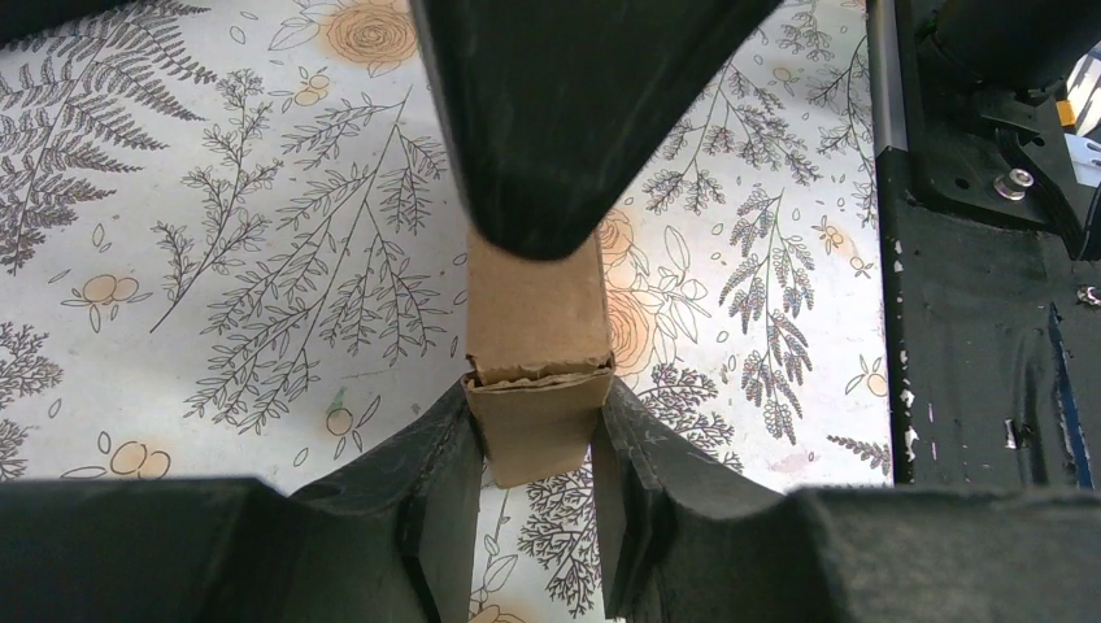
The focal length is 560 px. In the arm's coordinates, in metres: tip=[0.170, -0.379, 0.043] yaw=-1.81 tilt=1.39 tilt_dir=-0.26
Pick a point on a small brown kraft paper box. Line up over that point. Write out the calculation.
Small brown kraft paper box: at (536, 383)
Spot straight below the gripper: (544, 387)
Offset right in the image ≈ -0.006 m
Offset up in the image ≈ -0.017 m
Image right, in the arm's axes = (cos(yaw), sin(yaw)) = (cos(-1.81), sin(-1.81)) = (-0.237, -0.972)
Image up, in the arm's axes = (-sin(yaw), cos(yaw)) = (0.972, -0.237)
Move = offset right × image right + offset up × image up = -0.006 × (-0.237, -0.972) + (-0.017) × (0.972, -0.237) = (-0.015, 0.010) m
New position = tip + move = (0.170, -0.379) + (-0.015, 0.010) = (0.155, -0.369) m
Length of the move = √((-0.015)² + 0.010²) = 0.018 m
Lined up before the move (within 0.02 m)? 0.018 < 0.02, so yes
